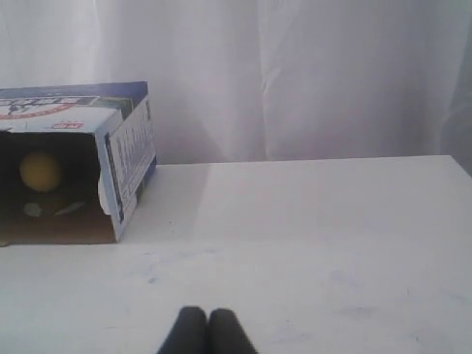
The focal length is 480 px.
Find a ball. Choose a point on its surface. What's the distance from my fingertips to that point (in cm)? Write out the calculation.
Where the fingertips would meet: pixel (205, 339), depth ≈ 12.0 cm
Ball: pixel (41, 170), depth ≈ 65.4 cm
Forward = object depth − fingertip depth = 65.4 − 12.0 = 53.4 cm
Right of the fingertips ≈ -22.6 cm
Down from the fingertips ≈ -9.0 cm
Total distance = √(forward² + right² + down²) = √(53.4² + (-22.6)² + (-9.0)²) = 58.7 cm
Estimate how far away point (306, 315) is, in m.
0.416
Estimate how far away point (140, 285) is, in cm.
47.1
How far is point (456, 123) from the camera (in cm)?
75.8
